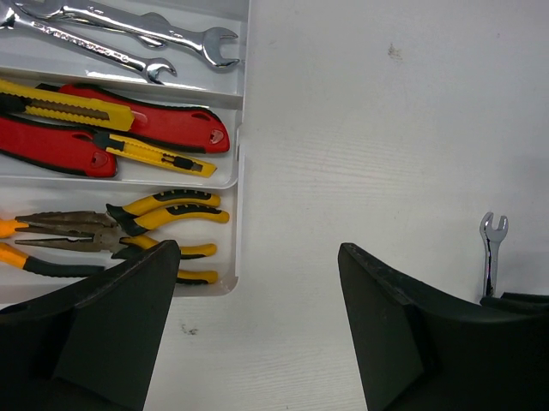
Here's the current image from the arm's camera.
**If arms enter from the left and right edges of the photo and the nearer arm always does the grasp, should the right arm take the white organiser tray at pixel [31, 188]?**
no

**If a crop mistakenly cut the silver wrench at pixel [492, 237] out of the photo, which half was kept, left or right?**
left

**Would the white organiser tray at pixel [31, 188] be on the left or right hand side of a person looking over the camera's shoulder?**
left

